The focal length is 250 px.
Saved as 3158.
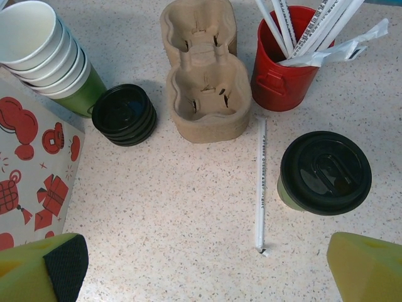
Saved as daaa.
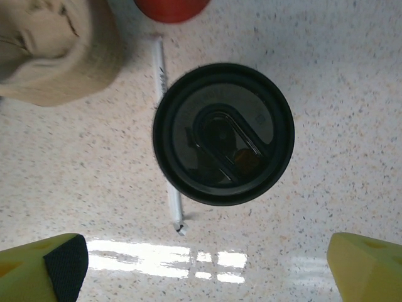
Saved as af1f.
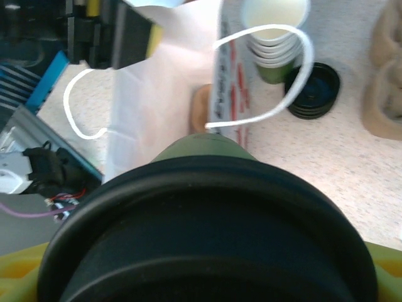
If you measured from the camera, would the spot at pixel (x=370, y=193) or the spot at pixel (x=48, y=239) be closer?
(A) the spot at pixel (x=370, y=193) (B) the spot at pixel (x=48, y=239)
A
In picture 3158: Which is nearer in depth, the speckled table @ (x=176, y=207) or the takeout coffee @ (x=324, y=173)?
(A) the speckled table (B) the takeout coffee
B
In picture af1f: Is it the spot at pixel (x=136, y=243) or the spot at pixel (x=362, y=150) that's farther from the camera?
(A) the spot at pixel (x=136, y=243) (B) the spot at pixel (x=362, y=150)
B
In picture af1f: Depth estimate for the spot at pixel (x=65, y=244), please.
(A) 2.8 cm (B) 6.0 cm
B
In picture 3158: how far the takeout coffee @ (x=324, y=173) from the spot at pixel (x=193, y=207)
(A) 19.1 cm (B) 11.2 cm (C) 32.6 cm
A
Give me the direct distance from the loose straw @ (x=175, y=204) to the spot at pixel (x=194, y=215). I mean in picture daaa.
2.4 cm.
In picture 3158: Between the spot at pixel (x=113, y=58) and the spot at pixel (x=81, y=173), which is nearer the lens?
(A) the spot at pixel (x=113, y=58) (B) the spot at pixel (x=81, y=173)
B
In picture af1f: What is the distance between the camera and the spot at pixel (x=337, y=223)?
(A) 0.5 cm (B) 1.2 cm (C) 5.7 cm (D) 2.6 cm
C
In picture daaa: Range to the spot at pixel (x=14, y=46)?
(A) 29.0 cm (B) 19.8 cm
B
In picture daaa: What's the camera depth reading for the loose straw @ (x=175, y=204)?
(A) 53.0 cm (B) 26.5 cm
B
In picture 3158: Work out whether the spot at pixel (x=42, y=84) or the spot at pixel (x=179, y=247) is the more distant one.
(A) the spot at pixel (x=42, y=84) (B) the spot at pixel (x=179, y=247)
B
